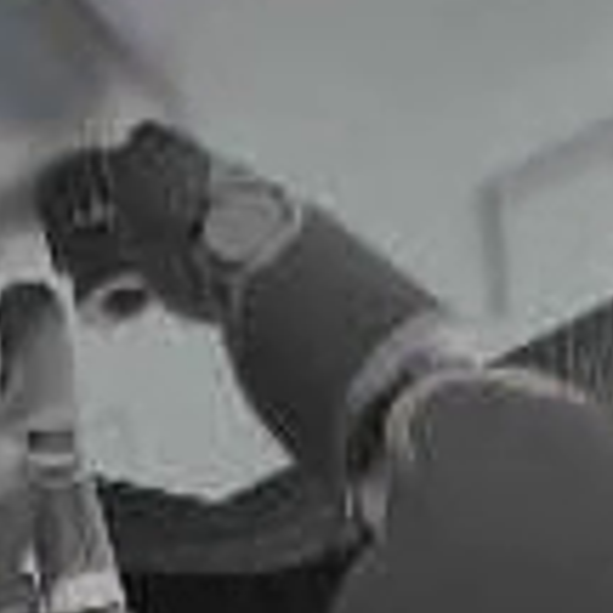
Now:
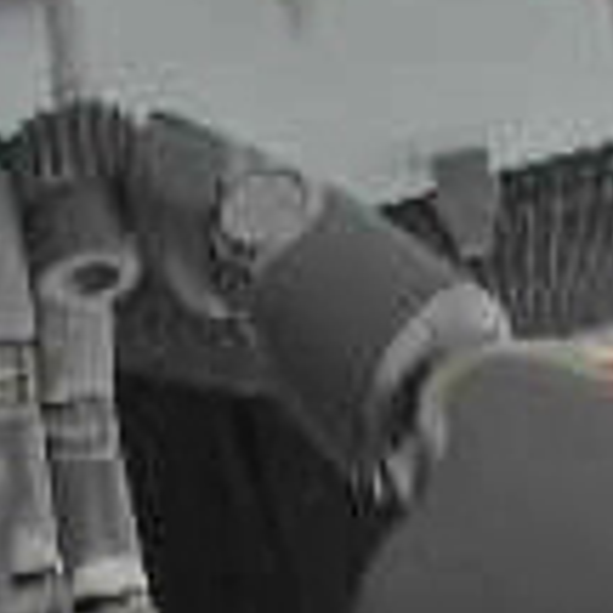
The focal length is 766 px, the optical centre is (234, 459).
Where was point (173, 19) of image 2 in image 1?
[183, 405]
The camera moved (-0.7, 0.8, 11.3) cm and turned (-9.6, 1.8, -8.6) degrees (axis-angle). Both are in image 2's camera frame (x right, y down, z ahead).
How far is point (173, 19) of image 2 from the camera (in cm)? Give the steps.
Match in image 1: (183, 405)
Lens distortion: too large to triangulate
Depth ≈ 13.9 cm
